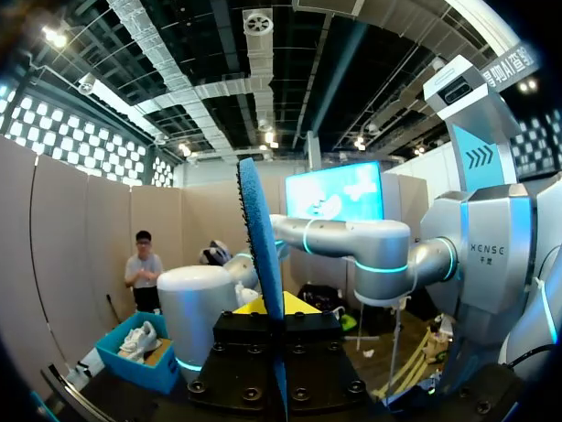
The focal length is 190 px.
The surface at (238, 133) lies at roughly 251 inches from the camera.
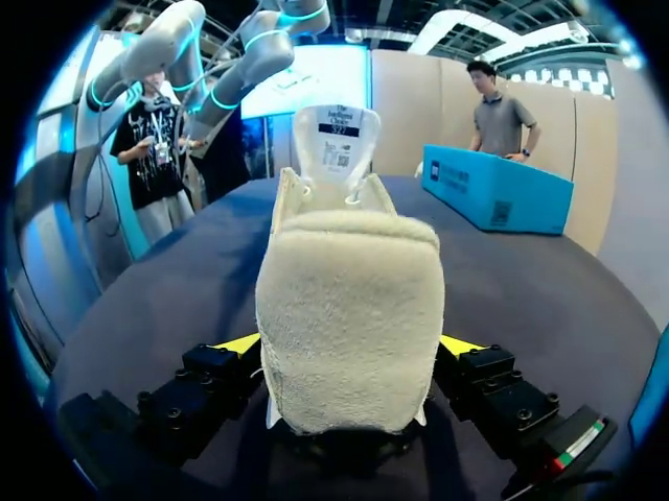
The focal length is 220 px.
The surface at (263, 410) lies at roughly 4 inches from the camera.
